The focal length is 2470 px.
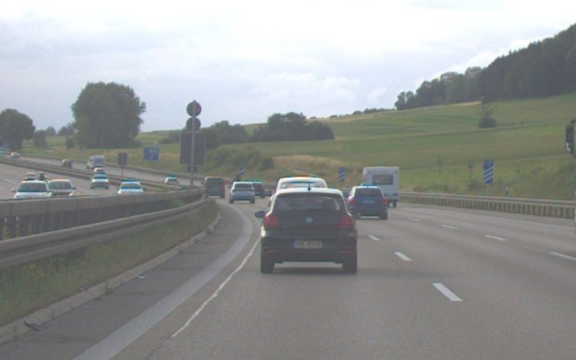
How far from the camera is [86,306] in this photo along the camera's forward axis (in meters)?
28.6

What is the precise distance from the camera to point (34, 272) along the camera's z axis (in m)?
28.0

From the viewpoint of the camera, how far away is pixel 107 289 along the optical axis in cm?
3216

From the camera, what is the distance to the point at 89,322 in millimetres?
26229

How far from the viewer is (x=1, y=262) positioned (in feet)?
82.9

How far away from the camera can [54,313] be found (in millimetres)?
26197
